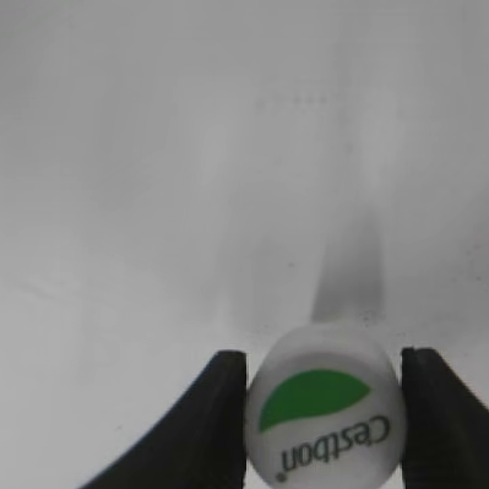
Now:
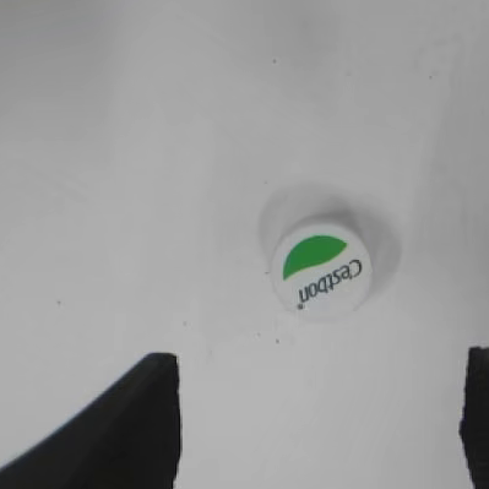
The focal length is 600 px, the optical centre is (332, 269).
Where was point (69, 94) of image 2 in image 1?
[23, 173]
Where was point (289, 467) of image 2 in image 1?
out of view
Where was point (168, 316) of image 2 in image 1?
hidden
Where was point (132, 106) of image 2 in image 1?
[107, 181]
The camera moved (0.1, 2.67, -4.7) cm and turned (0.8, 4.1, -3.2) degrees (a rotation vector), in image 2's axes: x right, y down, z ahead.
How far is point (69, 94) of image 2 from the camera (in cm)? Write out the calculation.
Same point in image 1: (23, 173)
Lens distortion: small
Without the rotation = (23, 173) rotated by (-0.8, -4.1, 3.2) degrees = (-27, 159)
Disparity in x = -27 − 69 = -96 px
Pixels from centre = -27 − 332 = -359 px
Depth = (focal length × move right − pixels from centre × move ahead) ÷ disparity = (600 × 0.1 − (-359) × (-4.7)) ÷ (-96) = (60 − 1687.3) ÷ (-96) = -1627.3 ÷ (-96) = 17.0 cm
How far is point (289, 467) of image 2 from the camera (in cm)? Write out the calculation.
Same point in image 1: out of view, so can't triangulate
Estimated depth ≈ 19.6 cm
